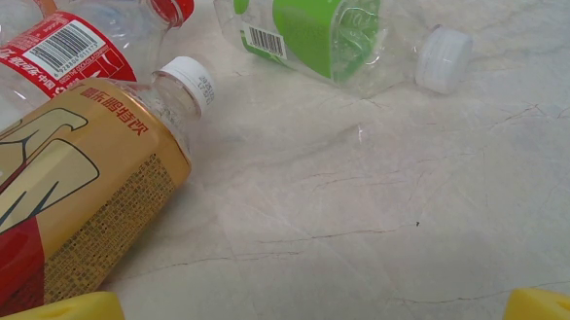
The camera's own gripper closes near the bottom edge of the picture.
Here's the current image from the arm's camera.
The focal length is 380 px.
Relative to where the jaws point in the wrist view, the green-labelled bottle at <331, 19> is 5 cm up.
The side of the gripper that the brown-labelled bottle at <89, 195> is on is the left.
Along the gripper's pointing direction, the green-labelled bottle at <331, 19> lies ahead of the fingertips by 15 cm.
